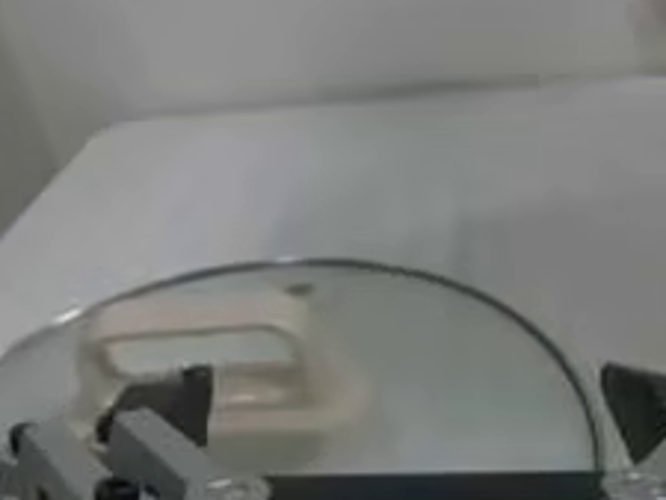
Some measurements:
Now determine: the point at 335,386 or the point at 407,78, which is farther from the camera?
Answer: point at 407,78
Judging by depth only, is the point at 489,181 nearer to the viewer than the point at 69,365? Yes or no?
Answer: no
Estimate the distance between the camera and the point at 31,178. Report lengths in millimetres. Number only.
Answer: 793
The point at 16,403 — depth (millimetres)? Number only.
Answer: 439
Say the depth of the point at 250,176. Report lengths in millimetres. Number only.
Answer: 622
